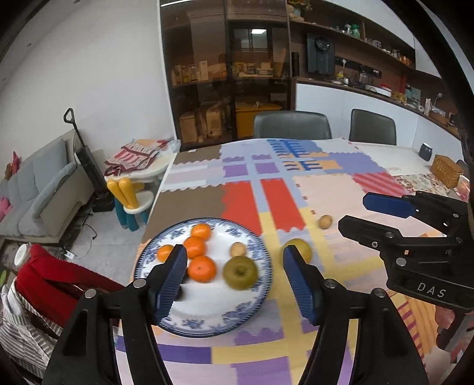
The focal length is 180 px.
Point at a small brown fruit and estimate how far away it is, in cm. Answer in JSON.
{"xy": [238, 249], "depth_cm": 26.9}
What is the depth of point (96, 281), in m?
0.30
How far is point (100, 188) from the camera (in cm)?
149.1
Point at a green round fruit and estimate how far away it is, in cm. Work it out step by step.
Pixel: (240, 272)
Edges: (222, 273), (258, 273)
Size in the image = 258 - 222 = 36 px
Actual size: about 4.5 cm
Distance from the camera = focal length * actual size / size in the image = 180 * 4.5 / 36 = 22.5 cm
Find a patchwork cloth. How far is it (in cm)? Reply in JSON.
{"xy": [278, 189], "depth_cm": 41.9}
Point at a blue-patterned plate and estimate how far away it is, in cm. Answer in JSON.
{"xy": [207, 299], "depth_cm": 22.6}
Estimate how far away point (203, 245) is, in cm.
27.1
